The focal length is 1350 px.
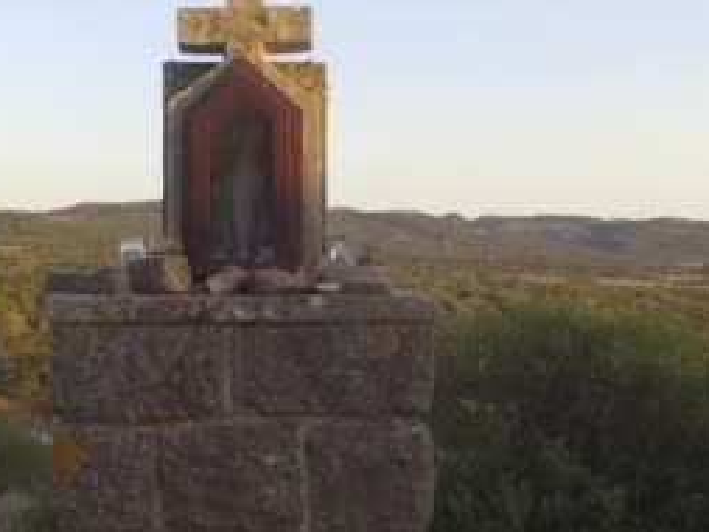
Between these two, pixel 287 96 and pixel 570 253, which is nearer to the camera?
pixel 287 96

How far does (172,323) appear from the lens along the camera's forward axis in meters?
3.44

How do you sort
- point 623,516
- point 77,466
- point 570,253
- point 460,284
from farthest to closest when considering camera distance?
1. point 570,253
2. point 460,284
3. point 623,516
4. point 77,466

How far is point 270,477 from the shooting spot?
349 centimetres

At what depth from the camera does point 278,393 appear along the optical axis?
3.49 meters

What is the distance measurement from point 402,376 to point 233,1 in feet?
3.76

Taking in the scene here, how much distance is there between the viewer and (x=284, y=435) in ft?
11.5

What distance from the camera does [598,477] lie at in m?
10.7

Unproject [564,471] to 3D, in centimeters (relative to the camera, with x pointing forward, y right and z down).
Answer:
(1056, 161, 159)

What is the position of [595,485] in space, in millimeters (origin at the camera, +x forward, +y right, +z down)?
(10485, 1832, 1684)

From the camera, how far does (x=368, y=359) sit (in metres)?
3.50

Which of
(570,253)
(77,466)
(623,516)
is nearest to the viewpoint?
(77,466)

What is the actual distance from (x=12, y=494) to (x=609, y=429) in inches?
336

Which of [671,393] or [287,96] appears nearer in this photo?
[287,96]

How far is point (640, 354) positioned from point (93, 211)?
59.2 meters

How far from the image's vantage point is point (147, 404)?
11.3 ft

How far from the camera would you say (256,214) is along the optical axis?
12.7 feet

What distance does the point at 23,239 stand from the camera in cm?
5899

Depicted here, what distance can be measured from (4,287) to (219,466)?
3559 centimetres

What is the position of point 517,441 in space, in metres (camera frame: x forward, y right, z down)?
(11.01, 1.30, 1.41)

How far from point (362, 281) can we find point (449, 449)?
25.8 ft

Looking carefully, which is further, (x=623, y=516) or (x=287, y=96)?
(x=623, y=516)

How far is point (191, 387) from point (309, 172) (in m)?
0.72
